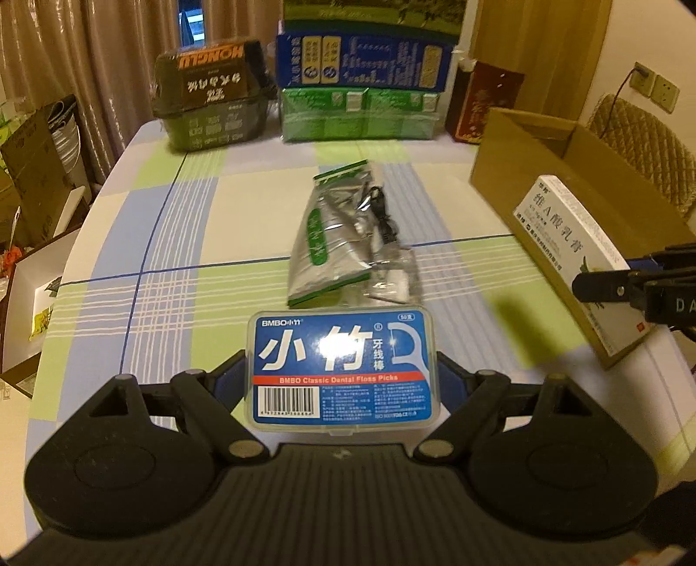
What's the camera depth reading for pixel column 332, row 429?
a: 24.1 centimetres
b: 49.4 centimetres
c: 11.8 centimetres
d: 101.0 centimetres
c
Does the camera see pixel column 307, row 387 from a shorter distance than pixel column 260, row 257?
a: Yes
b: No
a
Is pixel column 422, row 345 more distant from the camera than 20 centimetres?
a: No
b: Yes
a
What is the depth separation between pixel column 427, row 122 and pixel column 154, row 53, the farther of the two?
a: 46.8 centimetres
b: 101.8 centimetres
a
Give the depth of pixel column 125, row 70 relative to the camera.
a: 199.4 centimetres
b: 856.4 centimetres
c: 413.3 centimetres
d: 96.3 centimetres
d
